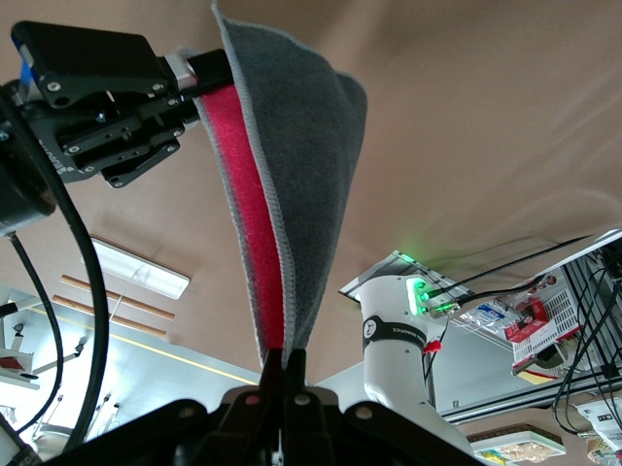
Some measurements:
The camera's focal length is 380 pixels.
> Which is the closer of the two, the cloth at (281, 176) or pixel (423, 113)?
cloth at (281, 176)
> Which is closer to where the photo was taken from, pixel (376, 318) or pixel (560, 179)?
pixel (560, 179)
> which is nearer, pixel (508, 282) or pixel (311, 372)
pixel (508, 282)
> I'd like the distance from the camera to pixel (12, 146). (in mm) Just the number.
220
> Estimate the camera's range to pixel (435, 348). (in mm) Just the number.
740
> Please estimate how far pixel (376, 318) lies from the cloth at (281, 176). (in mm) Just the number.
621
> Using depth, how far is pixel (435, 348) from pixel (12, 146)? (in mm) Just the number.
723
